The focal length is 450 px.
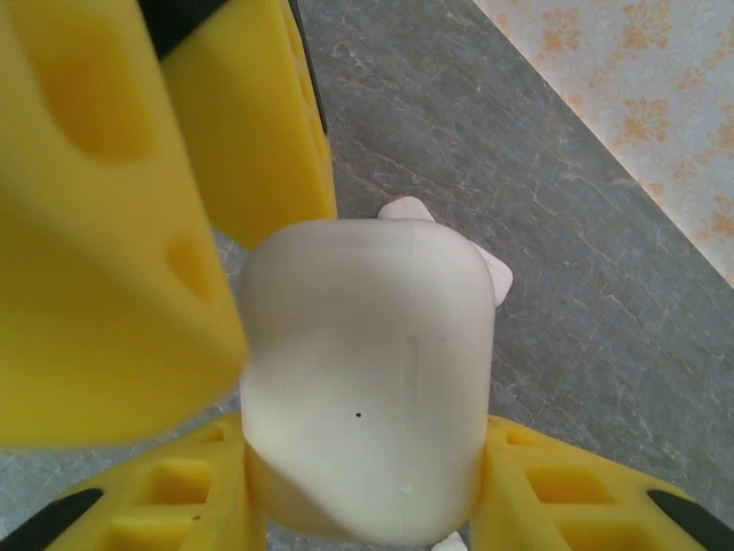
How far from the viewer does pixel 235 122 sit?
0.094m

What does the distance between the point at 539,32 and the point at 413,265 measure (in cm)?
59.2

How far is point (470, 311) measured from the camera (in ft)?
0.231

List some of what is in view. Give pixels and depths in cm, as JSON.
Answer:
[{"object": "tabletop", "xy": [551, 230], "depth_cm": 43.5}, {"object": "charging case", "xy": [367, 367], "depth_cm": 7.0}]

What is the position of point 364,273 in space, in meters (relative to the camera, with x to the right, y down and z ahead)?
(-0.001, 0.000, 0.069)

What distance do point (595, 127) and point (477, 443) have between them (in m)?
0.557

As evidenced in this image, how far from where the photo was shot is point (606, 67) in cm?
50.4

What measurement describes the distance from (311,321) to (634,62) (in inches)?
21.91

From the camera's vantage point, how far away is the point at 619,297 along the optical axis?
42.4cm

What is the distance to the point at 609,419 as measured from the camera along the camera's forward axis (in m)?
0.365

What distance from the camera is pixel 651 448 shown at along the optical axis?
0.364 meters

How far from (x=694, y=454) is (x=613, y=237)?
0.682ft

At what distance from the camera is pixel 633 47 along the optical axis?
475 millimetres

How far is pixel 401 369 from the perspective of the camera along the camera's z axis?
0.229 ft

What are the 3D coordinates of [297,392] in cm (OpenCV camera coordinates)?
(-1.2, 1.9, 7.1)

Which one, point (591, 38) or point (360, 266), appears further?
point (591, 38)

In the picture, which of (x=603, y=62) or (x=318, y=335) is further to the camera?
(x=603, y=62)

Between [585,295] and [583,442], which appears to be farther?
[585,295]
